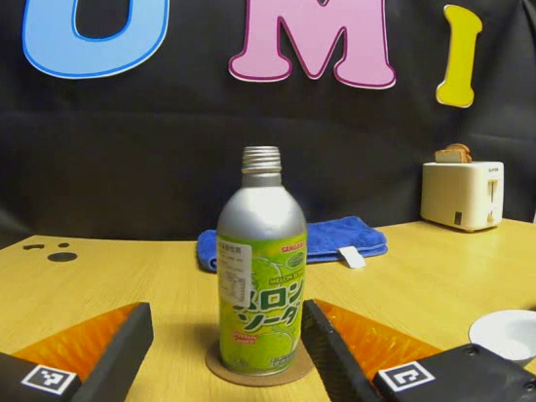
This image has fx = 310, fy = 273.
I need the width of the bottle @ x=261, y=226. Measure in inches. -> Approximately 1.9 inches.
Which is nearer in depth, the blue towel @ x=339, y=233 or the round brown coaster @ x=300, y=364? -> The round brown coaster.
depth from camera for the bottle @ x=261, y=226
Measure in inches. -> Approximately 6.2 inches.
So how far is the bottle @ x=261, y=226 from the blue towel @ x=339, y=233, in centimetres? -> Approximately 35.9 centimetres.
